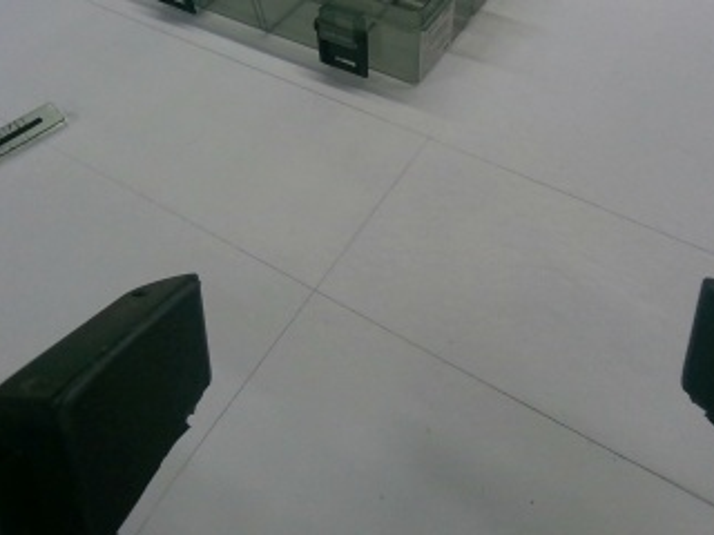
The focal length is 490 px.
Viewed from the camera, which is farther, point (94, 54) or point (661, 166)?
point (94, 54)

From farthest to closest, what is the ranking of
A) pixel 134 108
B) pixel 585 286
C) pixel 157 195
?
1. pixel 134 108
2. pixel 157 195
3. pixel 585 286

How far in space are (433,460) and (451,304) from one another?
0.058 meters

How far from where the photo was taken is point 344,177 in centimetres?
22.3

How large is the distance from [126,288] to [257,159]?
8.1cm

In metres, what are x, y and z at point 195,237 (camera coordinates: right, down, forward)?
(-0.069, -0.013, 0.214)

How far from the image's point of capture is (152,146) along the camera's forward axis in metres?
0.243

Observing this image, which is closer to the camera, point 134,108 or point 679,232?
point 679,232

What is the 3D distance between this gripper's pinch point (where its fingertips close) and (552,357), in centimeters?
8.5

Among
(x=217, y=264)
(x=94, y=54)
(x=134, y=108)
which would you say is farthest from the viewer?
(x=94, y=54)

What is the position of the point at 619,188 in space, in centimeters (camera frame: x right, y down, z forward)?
(11.6, -3.5, 20.5)

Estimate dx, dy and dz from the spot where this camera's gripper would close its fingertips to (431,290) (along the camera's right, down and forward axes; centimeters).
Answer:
(1.1, 0.3, 7.9)

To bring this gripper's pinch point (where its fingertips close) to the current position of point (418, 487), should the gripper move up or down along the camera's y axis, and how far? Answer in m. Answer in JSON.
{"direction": "down", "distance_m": 0.065}

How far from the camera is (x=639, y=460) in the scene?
153mm

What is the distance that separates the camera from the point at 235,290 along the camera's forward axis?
0.654 feet

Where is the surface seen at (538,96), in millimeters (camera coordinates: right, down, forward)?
(91, -86, 236)

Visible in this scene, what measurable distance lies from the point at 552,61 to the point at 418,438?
0.670 ft

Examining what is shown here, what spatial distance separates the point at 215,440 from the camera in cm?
17.1

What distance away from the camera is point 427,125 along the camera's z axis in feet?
0.766

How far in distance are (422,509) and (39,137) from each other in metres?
0.248

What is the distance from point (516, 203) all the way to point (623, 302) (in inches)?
2.35

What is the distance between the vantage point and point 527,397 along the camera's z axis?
166mm

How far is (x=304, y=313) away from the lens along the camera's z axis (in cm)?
19.1

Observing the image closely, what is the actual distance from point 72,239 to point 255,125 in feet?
0.315

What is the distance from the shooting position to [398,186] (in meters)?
0.217

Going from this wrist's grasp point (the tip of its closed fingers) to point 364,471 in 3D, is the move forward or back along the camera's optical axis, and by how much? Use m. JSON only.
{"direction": "forward", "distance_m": 0.050}
